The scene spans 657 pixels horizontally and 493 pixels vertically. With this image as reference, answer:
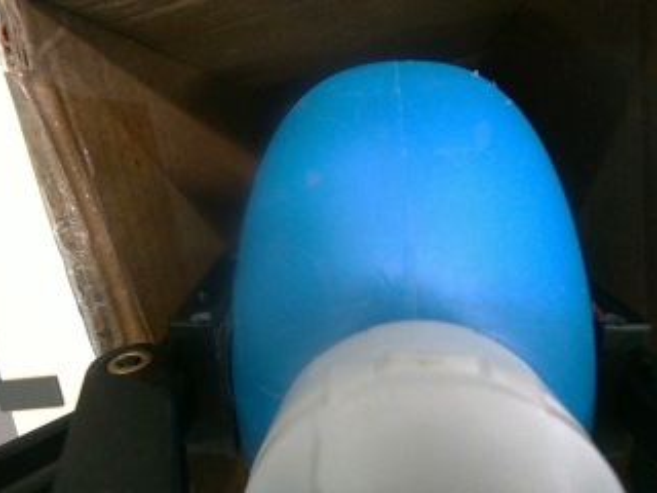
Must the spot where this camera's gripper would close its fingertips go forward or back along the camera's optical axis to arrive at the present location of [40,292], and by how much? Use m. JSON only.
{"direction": "forward", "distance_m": 0.164}

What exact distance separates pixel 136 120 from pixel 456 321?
0.066m

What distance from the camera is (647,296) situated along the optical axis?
7.3cm

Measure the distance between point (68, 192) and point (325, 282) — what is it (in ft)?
0.128

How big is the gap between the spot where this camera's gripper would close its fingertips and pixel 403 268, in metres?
0.049

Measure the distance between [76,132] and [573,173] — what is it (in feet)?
0.352

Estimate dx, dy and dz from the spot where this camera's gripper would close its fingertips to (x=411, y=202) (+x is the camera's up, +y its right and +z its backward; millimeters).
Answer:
(14, -1, 47)

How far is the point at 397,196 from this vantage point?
67mm

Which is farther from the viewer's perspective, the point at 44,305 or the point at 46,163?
the point at 44,305

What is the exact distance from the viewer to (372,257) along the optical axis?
0.065 m

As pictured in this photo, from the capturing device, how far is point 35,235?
0.884ft

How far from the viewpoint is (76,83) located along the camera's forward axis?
6.8 cm

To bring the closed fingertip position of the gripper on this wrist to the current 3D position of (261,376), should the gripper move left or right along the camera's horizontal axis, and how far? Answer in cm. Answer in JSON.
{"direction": "left", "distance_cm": 2.4}

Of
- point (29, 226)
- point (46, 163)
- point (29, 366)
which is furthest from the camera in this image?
point (29, 366)

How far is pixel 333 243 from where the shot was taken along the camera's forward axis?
0.220 ft

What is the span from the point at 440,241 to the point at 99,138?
0.183 feet

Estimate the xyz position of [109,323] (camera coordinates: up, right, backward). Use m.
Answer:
(-0.011, -0.030, -0.063)

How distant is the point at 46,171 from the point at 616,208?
0.105 meters

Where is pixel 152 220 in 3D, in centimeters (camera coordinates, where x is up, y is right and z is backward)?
(0.5, -3.3, -8.5)

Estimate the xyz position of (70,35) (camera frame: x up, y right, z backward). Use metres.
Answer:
(0.031, -0.038, -0.067)

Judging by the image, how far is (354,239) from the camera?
0.217ft

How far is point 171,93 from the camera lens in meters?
0.093

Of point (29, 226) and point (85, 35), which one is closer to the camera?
point (85, 35)

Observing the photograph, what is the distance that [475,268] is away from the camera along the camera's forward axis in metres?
0.065

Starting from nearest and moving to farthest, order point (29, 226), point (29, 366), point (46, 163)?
point (46, 163) < point (29, 226) < point (29, 366)

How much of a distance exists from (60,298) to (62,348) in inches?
1.30

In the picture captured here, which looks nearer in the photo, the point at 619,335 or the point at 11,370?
the point at 619,335
